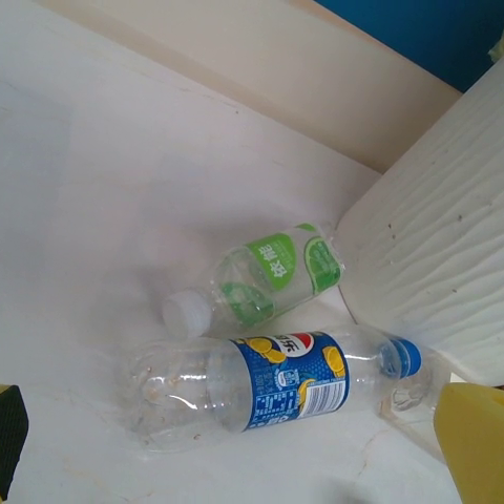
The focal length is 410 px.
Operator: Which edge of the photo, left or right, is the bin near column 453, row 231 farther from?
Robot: left
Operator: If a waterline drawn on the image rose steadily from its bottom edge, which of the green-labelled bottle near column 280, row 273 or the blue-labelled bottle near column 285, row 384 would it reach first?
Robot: the blue-labelled bottle
